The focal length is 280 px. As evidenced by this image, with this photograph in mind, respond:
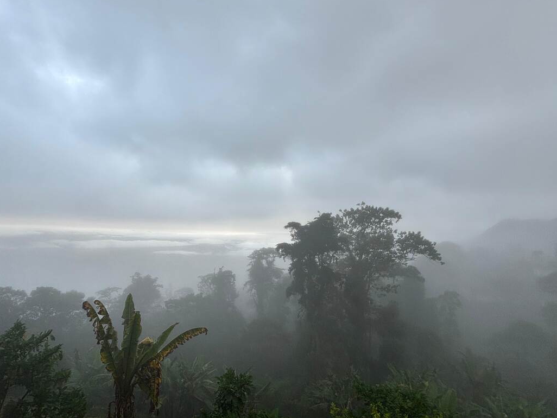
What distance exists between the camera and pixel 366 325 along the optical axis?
26.8m

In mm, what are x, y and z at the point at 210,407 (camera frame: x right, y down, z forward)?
(-4418, 13017, 17049)

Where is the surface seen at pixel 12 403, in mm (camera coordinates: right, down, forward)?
(-13375, 9859, 12469)

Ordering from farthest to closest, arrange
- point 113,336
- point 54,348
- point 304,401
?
point 304,401, point 54,348, point 113,336

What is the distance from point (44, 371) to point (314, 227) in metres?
21.9

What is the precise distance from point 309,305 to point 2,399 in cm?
2167

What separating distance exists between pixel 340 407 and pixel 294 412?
6920mm

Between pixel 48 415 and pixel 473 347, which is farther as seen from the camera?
pixel 473 347

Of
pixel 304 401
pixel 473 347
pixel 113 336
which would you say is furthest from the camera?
pixel 473 347

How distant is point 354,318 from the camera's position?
86.4 ft

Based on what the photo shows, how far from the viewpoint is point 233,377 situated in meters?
9.29

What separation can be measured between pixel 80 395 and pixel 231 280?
115ft

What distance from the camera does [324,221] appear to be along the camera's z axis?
27447 mm

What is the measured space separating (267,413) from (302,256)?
62.8 feet

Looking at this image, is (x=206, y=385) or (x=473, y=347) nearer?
(x=206, y=385)

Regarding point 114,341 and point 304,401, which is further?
point 304,401

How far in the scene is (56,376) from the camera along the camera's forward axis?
11.2 metres

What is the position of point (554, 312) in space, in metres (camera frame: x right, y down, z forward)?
(40.18, 15.63, 43.31)

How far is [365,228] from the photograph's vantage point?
30110mm

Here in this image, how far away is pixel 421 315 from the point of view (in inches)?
1533

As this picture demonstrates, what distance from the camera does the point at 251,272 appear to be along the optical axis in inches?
1764

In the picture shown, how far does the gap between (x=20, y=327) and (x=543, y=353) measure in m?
53.4

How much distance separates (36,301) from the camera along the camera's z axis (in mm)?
37288
